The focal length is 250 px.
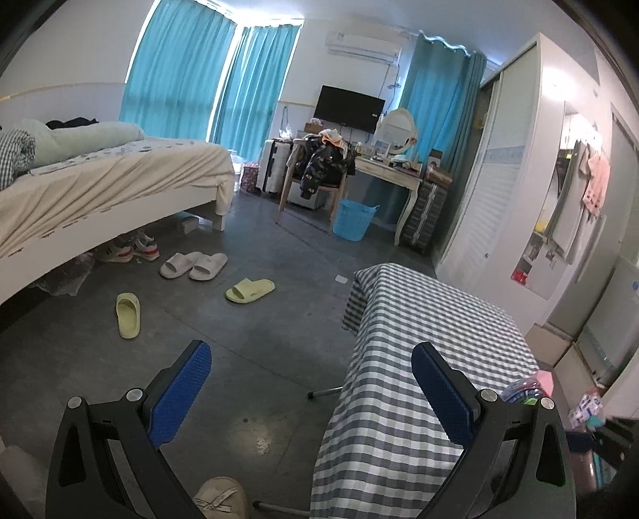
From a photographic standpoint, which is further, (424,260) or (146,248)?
(424,260)

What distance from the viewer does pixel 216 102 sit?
2.696 m

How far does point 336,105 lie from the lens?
2290mm

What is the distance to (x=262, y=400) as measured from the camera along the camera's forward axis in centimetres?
71.9

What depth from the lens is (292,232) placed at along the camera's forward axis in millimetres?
1955

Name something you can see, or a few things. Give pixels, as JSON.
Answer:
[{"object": "curtains", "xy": [176, 72]}]

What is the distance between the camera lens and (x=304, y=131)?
7.368ft

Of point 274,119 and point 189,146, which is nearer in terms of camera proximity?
point 189,146

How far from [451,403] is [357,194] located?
2.835m

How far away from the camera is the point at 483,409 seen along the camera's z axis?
0.057m

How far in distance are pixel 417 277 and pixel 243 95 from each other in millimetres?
3483

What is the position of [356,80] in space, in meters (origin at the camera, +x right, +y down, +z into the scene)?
(0.510, -2.203, 2.126)

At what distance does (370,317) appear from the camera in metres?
0.376

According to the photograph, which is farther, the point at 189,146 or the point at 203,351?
the point at 189,146

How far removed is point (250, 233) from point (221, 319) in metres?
0.919

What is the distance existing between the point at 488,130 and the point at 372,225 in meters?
1.656

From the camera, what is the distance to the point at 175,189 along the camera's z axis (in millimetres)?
1077

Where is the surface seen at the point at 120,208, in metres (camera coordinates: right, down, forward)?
(-0.818, -0.282, 0.795)
